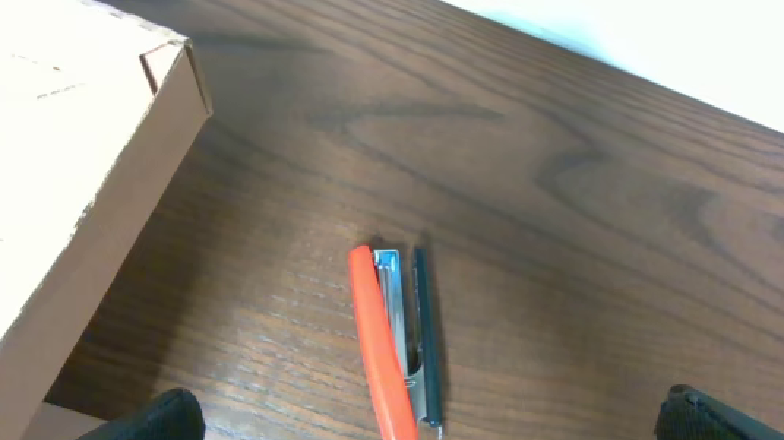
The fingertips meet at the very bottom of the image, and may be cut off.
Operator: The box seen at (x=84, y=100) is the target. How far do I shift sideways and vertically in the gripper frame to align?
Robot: It's 5 inches to the left and 2 inches up in the gripper's frame.
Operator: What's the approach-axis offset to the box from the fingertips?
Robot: 4 inches from the fingertips.
